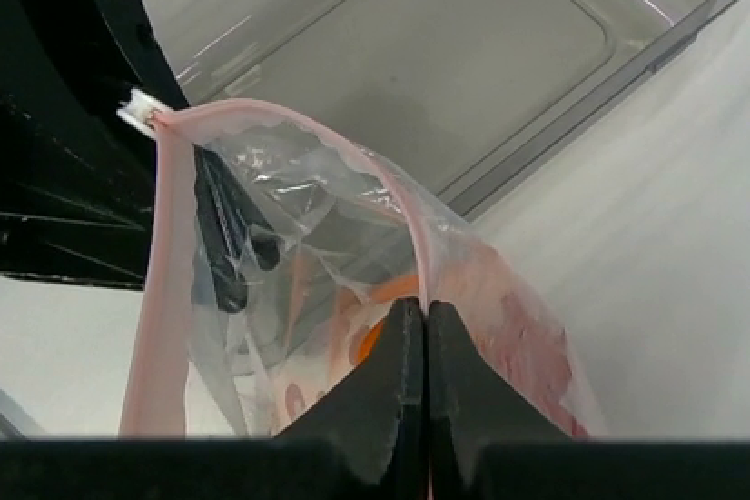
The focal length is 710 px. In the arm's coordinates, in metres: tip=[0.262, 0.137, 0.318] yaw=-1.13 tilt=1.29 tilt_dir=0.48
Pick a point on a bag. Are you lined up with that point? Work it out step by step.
Bag: pixel (278, 342)
Where the gripper would land if lowered straight down: (495, 461)
Gap right in the picture ≈ -0.052 m
Gap up in the picture ≈ 0.010 m
Picture right, in the arm's axes = (cos(yaw), sin(yaw)) = (cos(-1.13), sin(-1.13)) = (0.427, -0.904)
Picture up, in the arm's axes = (-sin(yaw), cos(yaw)) = (0.904, 0.427)
Move = gap right * picture right + gap up * picture up = -0.052 * (0.427, -0.904) + 0.010 * (0.904, 0.427) = (-0.013, 0.051) m
Target = tip + move = (0.262, 0.137) + (-0.013, 0.051) = (0.249, 0.188) m
Distance to move = sqrt((-0.013)^2 + 0.051^2) = 0.053 m
Lined up (within 0.02 m)? 0.053 >= 0.02, so no
